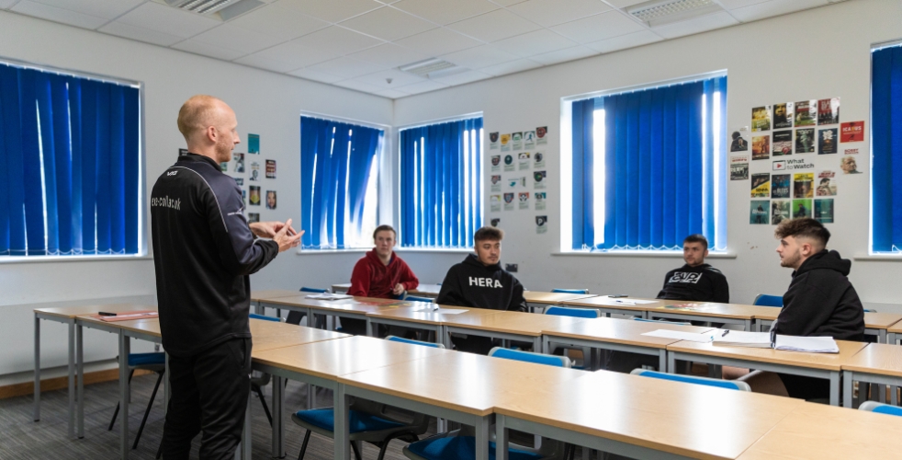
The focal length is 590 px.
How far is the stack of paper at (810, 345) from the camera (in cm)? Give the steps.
Opposite edges: (774, 343), (837, 345)
Actual span ≈ 27.2 cm
Apparent span = sqrt((837 - 774)^2 + (345 - 343)^2) = 63 px
Distance = focal length * actual span / apparent span = 590 * 27.2 / 63 = 254.7 cm
